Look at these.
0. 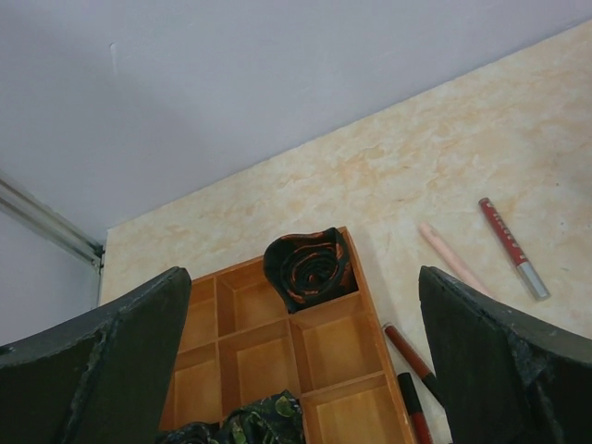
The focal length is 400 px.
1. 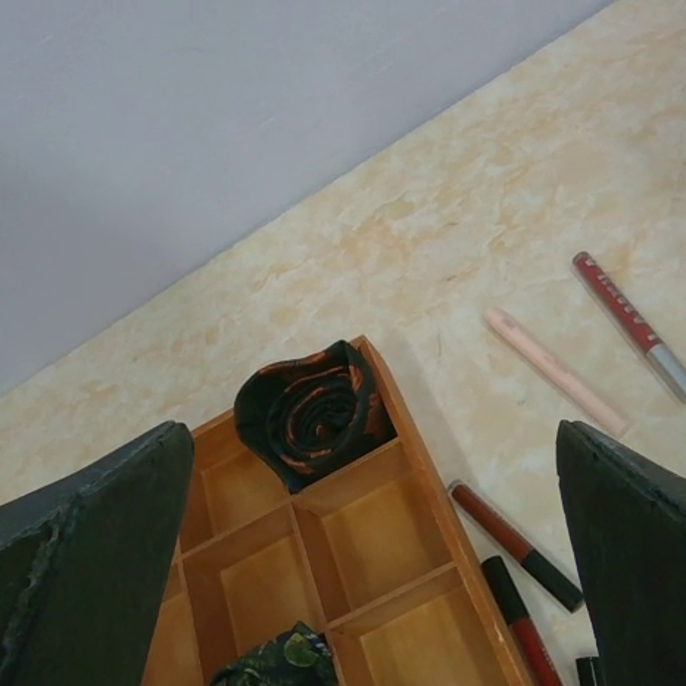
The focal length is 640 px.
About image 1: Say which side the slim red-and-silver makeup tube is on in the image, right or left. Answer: right
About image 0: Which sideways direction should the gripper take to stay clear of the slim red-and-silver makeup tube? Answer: left
